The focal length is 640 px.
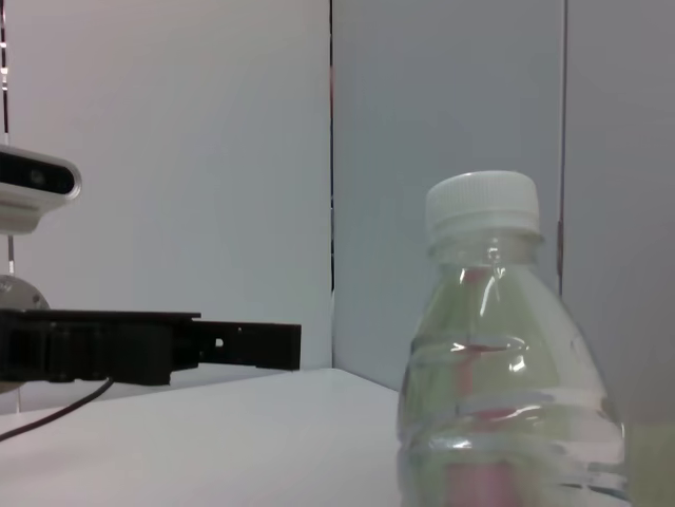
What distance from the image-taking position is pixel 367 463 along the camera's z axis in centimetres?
56.0

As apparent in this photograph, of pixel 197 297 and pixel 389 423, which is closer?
pixel 389 423

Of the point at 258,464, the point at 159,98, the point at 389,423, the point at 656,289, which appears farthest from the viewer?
the point at 159,98

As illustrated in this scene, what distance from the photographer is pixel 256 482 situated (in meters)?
0.52

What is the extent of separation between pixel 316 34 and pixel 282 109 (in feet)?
0.38

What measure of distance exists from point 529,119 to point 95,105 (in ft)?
1.58

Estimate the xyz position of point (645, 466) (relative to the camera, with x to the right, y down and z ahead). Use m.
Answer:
(0.219, 0.153, 0.468)

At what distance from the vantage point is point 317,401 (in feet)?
2.44

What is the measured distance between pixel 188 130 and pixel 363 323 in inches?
13.01

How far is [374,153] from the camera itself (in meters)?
0.80

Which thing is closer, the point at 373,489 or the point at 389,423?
the point at 373,489

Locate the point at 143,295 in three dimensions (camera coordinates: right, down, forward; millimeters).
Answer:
(-244, 49, 782)

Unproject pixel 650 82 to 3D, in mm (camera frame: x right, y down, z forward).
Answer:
(230, -130, 486)

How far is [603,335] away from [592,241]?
0.256 ft

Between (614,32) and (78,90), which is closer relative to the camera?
(614,32)

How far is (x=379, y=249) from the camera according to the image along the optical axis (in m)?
0.80

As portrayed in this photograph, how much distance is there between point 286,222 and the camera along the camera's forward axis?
2.829ft

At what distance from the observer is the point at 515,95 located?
597mm

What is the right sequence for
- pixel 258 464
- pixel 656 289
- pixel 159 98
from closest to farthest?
pixel 656 289 → pixel 258 464 → pixel 159 98

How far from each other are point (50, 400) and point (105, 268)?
6.39 inches

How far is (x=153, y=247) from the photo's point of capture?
2.568ft

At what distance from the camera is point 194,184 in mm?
800

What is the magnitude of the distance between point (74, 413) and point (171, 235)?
0.23 m
